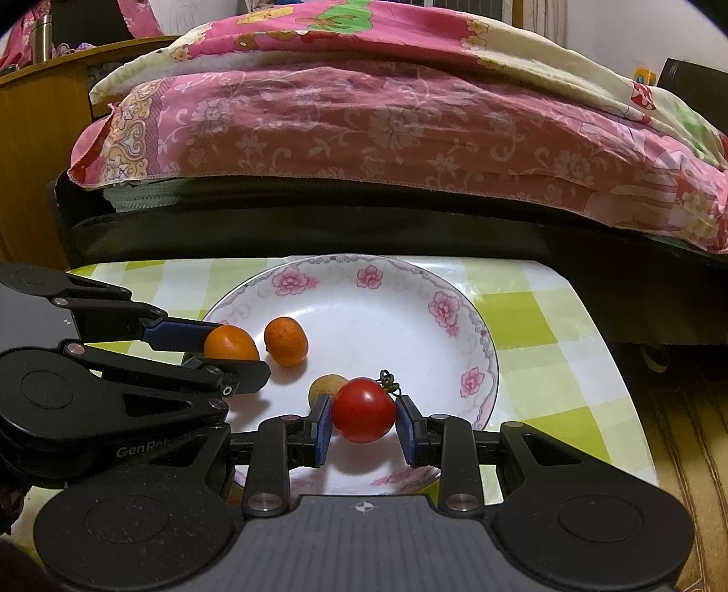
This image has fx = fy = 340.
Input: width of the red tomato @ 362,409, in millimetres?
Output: Somewhere near 25 millimetres.
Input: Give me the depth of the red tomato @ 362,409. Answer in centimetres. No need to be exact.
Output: Estimated at 13 centimetres.
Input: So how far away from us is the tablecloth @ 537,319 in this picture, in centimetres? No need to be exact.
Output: Somewhere near 24 centimetres.
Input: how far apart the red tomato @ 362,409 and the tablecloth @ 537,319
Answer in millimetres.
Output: I'd say 176 millimetres.
